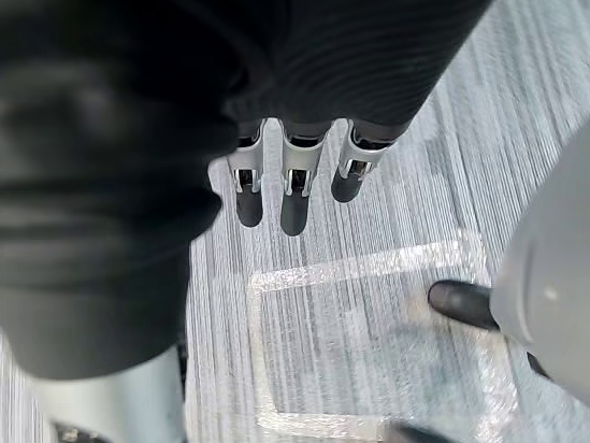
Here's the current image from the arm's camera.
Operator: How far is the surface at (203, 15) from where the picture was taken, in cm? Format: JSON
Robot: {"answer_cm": 4.3}
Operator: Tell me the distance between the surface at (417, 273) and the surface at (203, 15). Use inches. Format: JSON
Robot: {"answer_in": 22.2}
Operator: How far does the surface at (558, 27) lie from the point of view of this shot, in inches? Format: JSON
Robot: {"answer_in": 21.5}
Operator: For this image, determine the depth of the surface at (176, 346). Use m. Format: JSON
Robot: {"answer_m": 0.059}
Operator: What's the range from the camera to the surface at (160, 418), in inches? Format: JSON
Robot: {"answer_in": 2.1}
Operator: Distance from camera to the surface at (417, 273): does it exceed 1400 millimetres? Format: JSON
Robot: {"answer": false}
